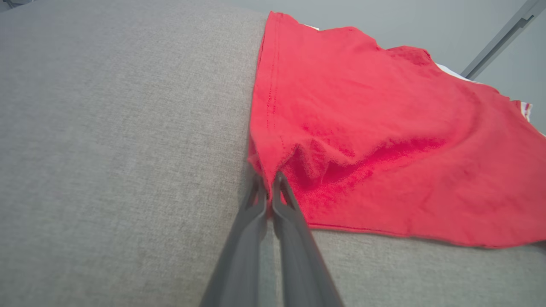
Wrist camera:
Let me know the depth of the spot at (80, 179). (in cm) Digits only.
10.5

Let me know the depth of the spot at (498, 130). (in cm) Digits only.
21.1

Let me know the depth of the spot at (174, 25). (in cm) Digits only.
22.2

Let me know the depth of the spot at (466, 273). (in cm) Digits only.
12.3

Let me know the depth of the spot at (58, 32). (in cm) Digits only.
17.6

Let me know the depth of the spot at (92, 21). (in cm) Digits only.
19.8

